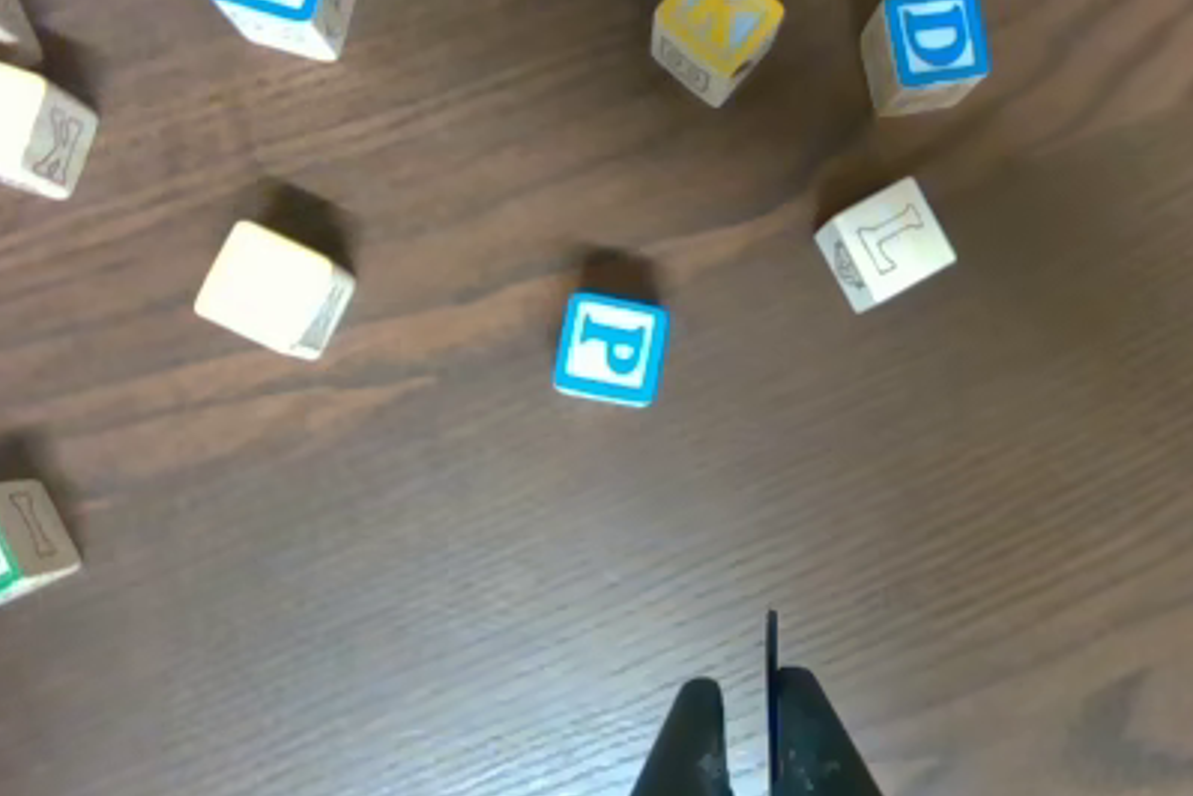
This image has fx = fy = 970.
**Question:** teleop here, will the blue block at (611, 348) fit between the pads at 0.05 m open? True or false?
**Answer:** True.

**Question:** what is distance of the blue block at (611, 348) to the camera
Tell me briefly.
**Answer:** Approximately 0.293 m.

